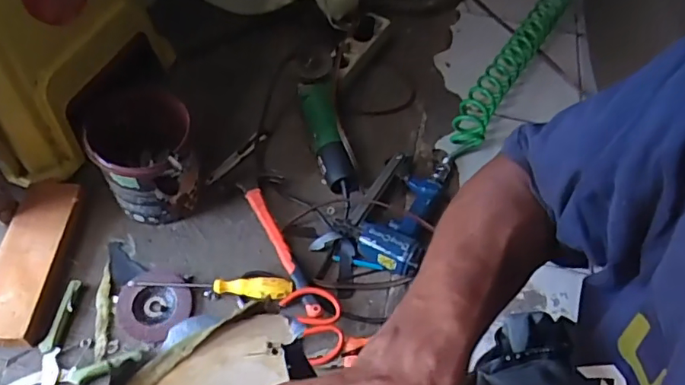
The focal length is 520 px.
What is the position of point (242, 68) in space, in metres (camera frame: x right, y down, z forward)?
(-0.231, -0.285, 1.198)

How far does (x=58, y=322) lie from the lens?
68.2 cm

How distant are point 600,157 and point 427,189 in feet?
1.75

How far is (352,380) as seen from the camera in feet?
0.89

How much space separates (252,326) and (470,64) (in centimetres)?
91.7

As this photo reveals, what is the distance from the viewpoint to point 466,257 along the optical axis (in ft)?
1.09

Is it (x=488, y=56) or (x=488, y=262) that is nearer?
(x=488, y=262)

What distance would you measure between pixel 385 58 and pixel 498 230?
28.72 inches

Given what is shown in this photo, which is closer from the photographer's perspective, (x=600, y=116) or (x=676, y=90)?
(x=676, y=90)

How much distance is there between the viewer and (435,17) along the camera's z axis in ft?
3.77

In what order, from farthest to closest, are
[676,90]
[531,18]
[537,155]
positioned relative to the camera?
[531,18] → [537,155] → [676,90]

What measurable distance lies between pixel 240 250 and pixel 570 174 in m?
0.54

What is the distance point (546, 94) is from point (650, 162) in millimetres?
825

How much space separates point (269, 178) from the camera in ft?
2.72

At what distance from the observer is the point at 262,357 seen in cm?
34.6

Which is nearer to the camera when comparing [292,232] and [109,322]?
[109,322]

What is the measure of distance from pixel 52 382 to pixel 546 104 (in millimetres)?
935

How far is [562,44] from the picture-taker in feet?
3.71

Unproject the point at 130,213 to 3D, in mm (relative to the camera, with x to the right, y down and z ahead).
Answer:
(-314, 31, 771)

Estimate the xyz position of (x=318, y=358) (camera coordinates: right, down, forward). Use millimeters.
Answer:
(-32, 220, 688)

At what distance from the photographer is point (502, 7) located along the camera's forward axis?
1283mm

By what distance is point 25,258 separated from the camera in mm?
708

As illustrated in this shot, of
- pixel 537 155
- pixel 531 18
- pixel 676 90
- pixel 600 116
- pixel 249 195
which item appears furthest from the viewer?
pixel 531 18
